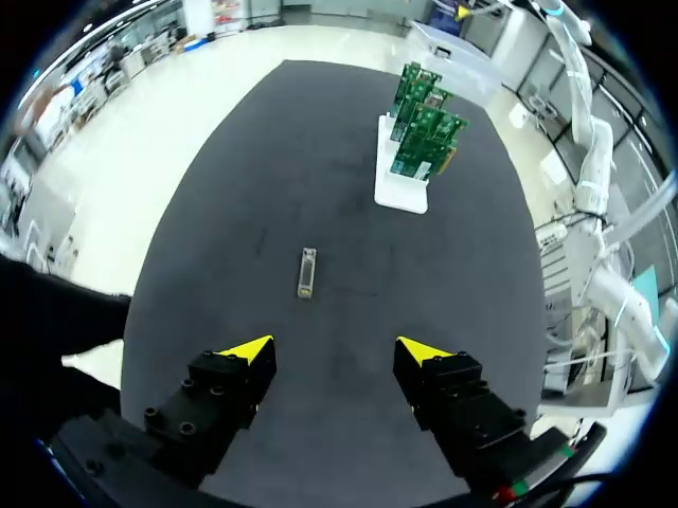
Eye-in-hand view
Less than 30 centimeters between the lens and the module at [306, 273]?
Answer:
Yes
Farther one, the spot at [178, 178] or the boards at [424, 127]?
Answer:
The spot at [178, 178]
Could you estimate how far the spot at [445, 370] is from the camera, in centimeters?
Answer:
6.7 centimeters
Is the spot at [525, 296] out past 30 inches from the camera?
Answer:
No
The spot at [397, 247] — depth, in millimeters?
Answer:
289 millimeters
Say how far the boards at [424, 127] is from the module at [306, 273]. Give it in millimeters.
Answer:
218 millimeters
